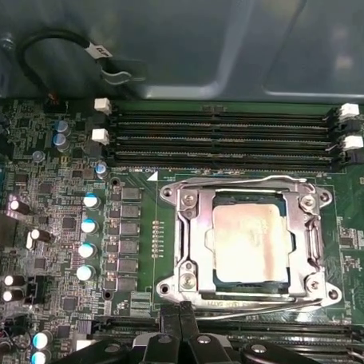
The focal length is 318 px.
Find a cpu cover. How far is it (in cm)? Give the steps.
Location: (201, 240)
Edges: (174, 248), (323, 243)
Size in the image = √((323 − 174)² + (248 − 243)²) = 149 px
Actual size ≈ 8.3 cm
Distance = focal length × actual size / size in the image = 318 × 8.3 / 149 = 17.7 cm
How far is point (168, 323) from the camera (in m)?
0.133
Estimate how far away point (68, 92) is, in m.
0.203
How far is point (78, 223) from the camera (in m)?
0.188
